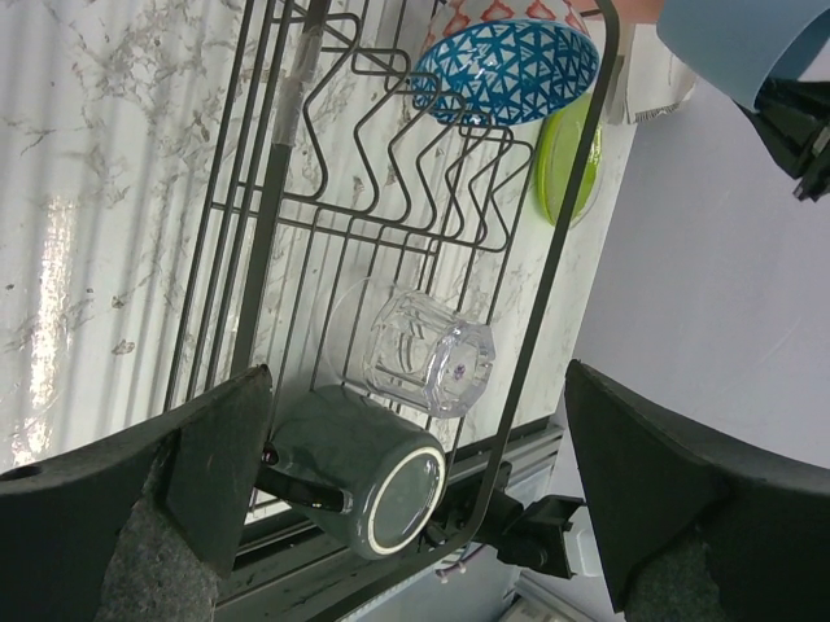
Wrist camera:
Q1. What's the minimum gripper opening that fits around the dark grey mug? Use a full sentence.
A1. Measured across, the dark grey mug comes to 8.2 centimetres.

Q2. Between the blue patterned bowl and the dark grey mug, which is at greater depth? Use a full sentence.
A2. Of the pair the blue patterned bowl and the dark grey mug, the one farther out is the blue patterned bowl.

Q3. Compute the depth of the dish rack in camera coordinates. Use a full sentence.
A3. Judging by eye, the dish rack is 34.7 centimetres from the camera.

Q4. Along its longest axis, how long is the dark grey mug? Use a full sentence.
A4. The actual length of the dark grey mug is close to 11.8 centimetres.

